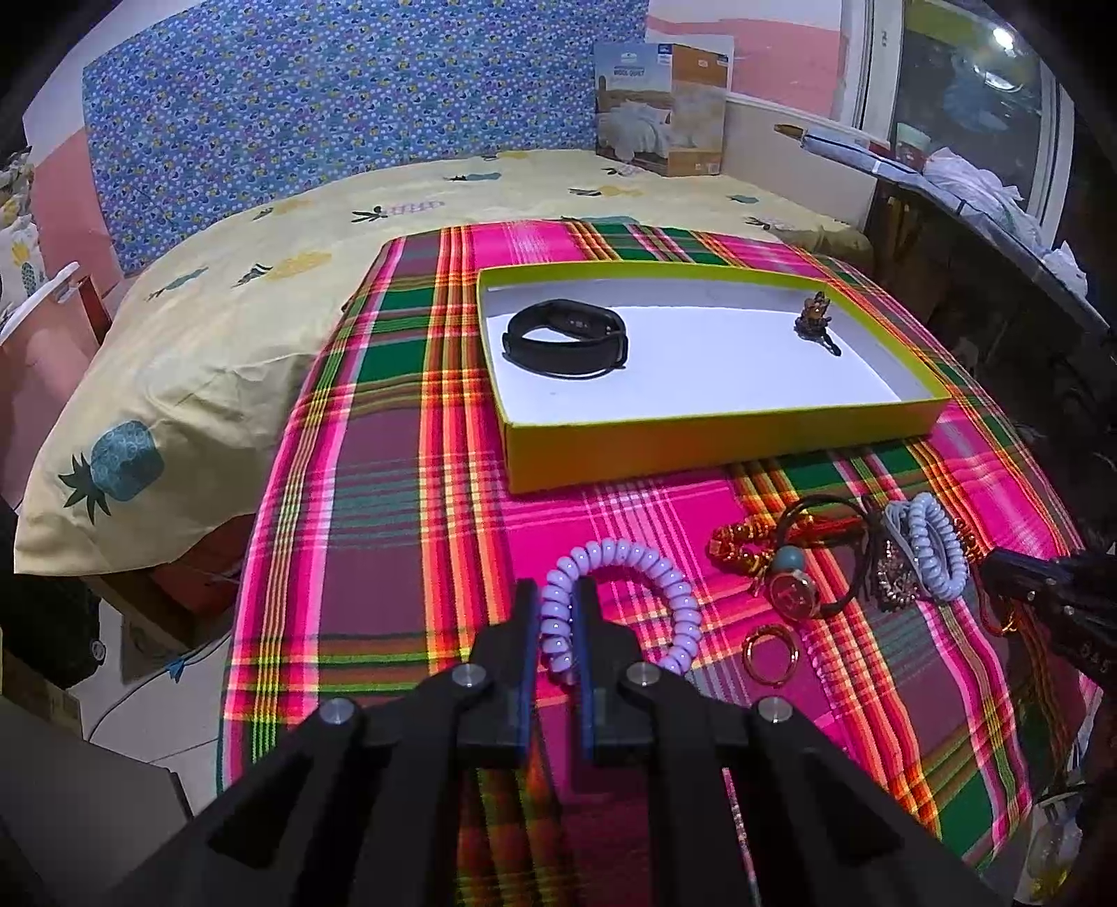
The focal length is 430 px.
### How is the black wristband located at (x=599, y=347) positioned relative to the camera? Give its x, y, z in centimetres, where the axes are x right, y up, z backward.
(2.3, 6.5, -20.6)

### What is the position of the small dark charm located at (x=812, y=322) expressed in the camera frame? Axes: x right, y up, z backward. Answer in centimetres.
(18.6, 11.2, -25.3)

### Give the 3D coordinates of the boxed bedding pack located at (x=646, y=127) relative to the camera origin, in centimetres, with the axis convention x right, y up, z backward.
(31.8, 120.0, -107.3)

